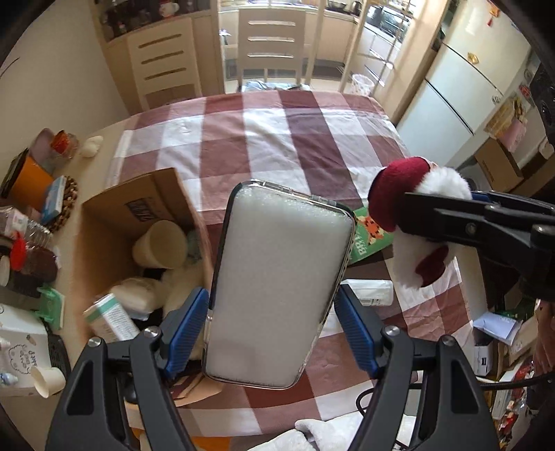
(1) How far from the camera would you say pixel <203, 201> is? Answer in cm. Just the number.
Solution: 37.8
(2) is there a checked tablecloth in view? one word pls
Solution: Yes
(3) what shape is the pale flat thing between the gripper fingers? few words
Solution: rectangle with rounded corners
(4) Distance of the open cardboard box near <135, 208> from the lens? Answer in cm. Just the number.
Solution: 24.1
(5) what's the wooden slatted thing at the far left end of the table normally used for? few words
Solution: sitting on
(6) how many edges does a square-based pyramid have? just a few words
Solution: eight edges
